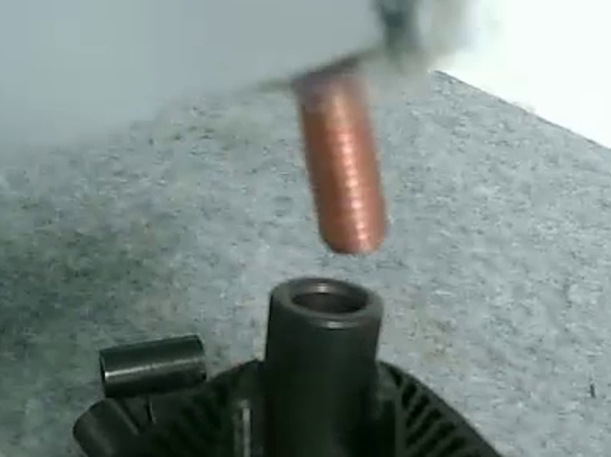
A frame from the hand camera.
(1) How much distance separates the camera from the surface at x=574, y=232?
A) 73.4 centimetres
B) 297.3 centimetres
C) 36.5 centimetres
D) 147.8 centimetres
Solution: C
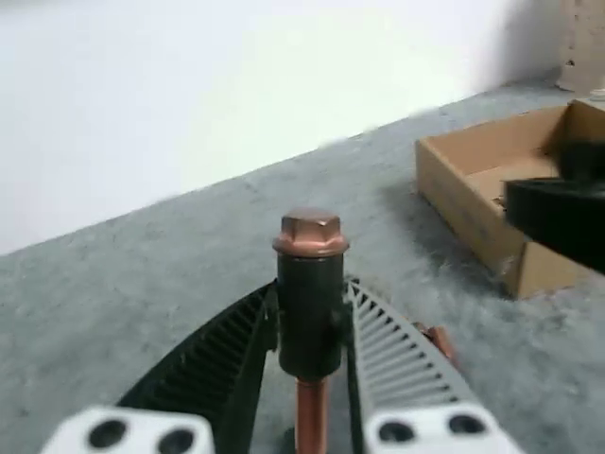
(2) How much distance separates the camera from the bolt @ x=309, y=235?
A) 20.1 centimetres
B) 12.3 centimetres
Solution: B
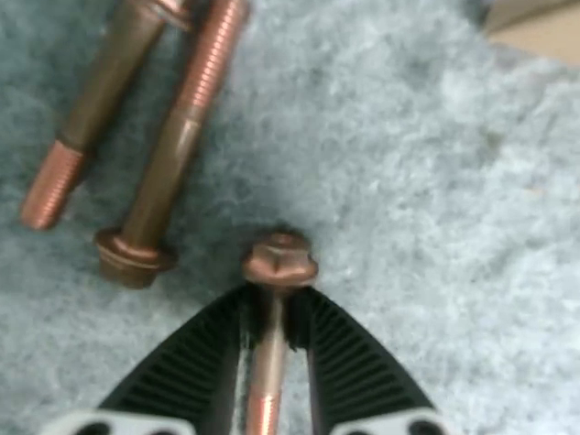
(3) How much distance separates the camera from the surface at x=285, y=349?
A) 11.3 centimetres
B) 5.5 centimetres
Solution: A
